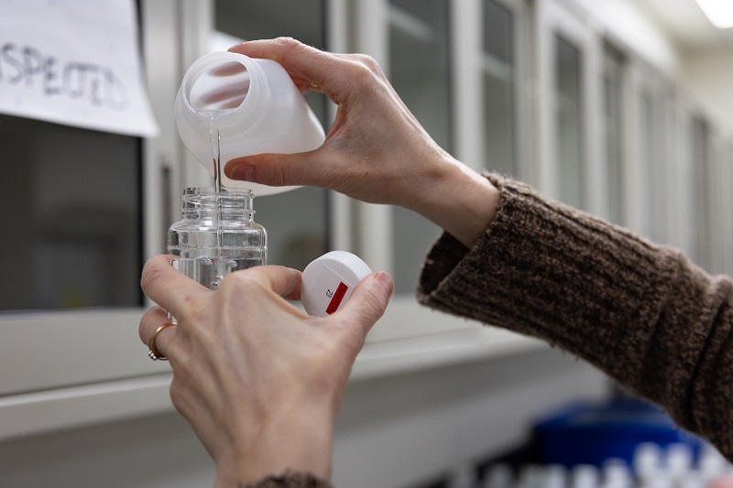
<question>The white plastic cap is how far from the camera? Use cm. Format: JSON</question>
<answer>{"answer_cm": 70.6}</answer>
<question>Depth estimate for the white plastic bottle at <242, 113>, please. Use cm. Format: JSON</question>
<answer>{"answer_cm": 70.6}</answer>
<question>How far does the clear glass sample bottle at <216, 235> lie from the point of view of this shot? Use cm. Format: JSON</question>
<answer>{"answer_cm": 71.9}</answer>
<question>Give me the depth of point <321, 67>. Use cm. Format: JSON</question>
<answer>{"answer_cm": 75.1}</answer>
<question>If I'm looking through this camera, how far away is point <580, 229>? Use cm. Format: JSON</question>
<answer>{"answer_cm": 92.5}</answer>
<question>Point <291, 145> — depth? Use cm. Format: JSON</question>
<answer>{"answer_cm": 75.5}</answer>
